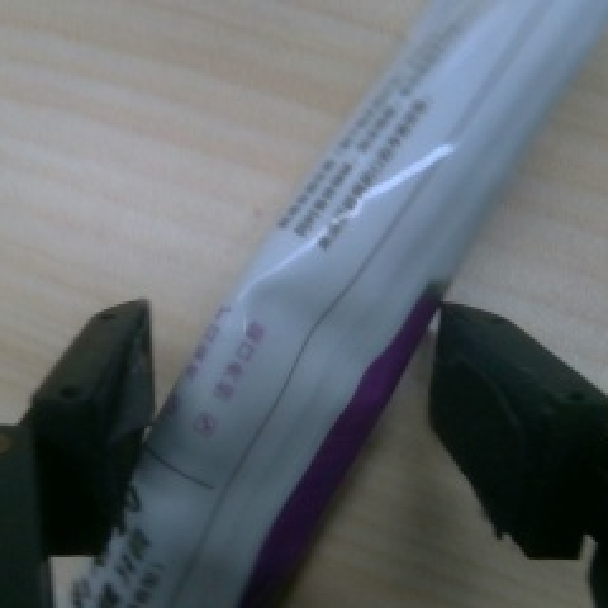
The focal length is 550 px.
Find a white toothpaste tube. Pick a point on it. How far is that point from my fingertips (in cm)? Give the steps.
Where the fingertips would meet: pixel (285, 335), depth ≈ 11.2 cm
White toothpaste tube: pixel (282, 391), depth ≈ 9.9 cm
Forward = object depth - fingertip depth = 9.9 - 11.2 = -1.3 cm
Right of the fingertips ≈ -0.2 cm
Down from the fingertips ≈ 0.9 cm
Straight-line distance = √(forward² + right² + down²) = √((-1.3)² + (-0.2)² + 0.9²) = 1.6 cm
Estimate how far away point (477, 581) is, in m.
0.108
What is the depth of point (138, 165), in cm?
12.7
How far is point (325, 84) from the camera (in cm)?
12.5
